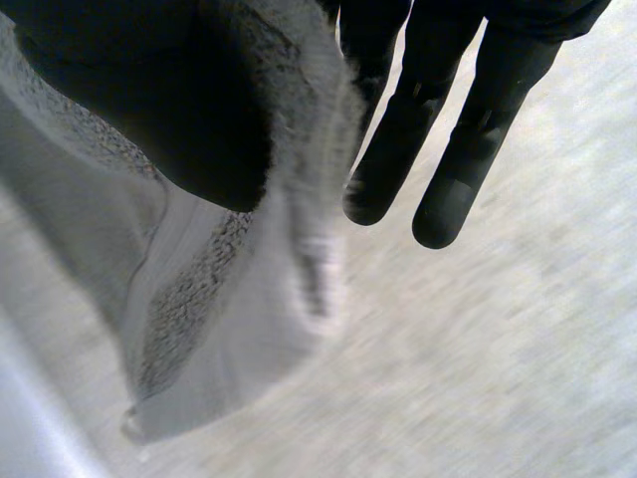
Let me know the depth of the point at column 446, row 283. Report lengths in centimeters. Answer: 52.5 cm.
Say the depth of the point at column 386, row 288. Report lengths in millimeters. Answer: Approximately 511 mm.
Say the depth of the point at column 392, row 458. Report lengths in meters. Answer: 0.482 m.
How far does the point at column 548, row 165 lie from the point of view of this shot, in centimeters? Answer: 53.7 cm.
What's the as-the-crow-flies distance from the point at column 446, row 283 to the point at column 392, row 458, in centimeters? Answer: They're about 23.1 cm apart.
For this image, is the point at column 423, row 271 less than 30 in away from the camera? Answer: Yes
